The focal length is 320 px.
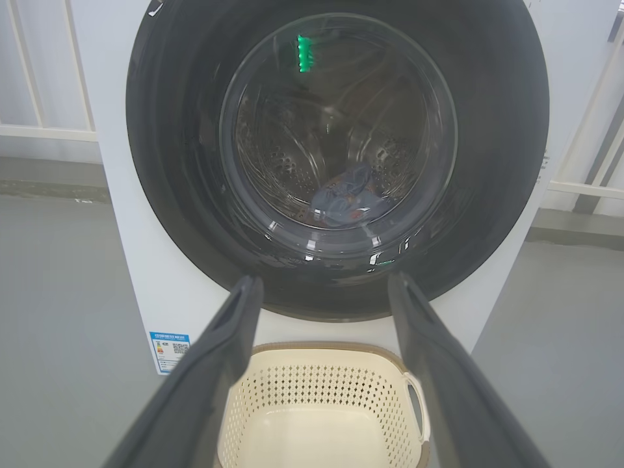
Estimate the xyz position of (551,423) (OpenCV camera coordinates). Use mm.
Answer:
(461, 367, 569)

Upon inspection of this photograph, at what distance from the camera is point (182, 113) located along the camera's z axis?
368 millimetres

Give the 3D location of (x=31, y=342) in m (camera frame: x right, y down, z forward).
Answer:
(-0.570, 0.221, 0.661)

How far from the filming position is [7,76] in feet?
3.117

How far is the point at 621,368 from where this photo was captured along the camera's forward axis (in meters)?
0.692

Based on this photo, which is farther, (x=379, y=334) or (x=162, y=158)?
(x=379, y=334)

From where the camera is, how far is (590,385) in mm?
649

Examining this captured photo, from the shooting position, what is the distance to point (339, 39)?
1.159ft

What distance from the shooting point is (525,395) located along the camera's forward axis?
2.044ft

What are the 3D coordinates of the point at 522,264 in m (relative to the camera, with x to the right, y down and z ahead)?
(0.763, 0.111, 1.091)

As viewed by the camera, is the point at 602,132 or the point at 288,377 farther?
the point at 602,132

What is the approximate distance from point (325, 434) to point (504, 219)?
1.486 ft

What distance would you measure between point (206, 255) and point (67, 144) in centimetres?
101.3

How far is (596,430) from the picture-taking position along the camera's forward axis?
0.556 meters

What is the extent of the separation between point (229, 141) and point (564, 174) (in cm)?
138.2

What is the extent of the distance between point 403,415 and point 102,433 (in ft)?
1.585

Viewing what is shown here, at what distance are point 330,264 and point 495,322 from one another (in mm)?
613

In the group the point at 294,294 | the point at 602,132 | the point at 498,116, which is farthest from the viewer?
the point at 602,132

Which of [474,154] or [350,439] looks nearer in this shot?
[474,154]

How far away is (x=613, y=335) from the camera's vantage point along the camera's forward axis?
79.1 centimetres

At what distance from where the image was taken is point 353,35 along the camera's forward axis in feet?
1.139

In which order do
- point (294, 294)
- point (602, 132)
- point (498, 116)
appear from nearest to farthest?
point (498, 116)
point (294, 294)
point (602, 132)

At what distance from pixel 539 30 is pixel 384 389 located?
552 millimetres
